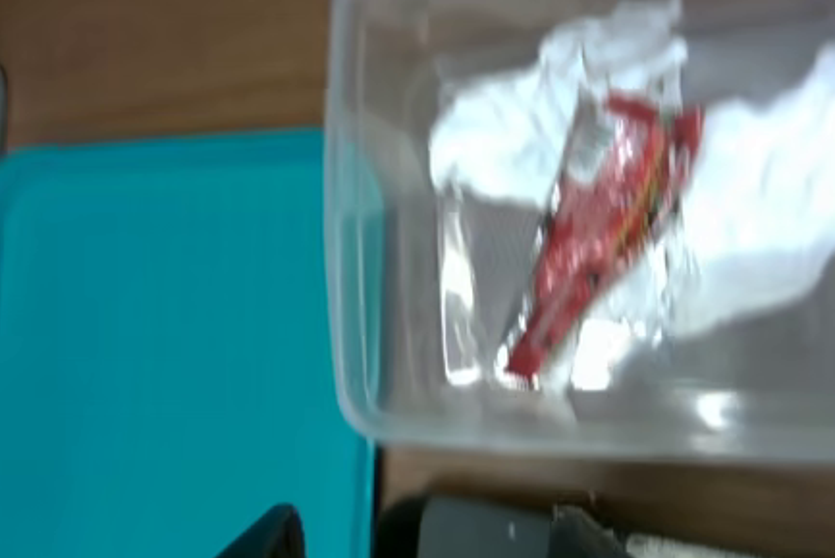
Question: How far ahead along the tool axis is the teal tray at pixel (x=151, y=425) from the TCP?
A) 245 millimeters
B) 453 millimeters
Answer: A)

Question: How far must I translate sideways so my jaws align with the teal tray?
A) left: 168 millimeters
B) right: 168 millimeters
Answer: A)

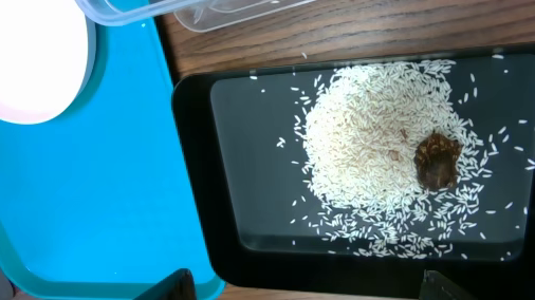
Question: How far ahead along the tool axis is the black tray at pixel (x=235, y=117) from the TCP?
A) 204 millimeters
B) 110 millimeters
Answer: A)

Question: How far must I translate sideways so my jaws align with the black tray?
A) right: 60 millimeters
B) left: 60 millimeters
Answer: B)

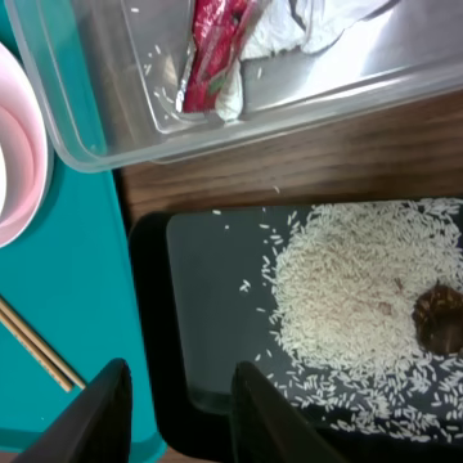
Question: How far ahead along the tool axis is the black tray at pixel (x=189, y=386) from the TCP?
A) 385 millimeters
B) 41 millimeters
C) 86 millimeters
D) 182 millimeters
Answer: D)

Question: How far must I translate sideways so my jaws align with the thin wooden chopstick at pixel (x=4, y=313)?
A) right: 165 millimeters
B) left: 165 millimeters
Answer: B)

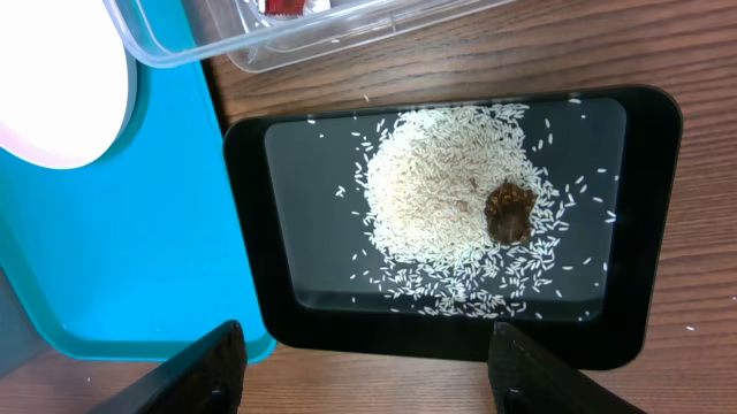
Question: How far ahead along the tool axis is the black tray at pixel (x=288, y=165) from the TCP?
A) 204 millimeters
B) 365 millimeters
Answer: A)

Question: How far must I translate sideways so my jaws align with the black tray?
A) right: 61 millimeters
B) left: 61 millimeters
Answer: B)

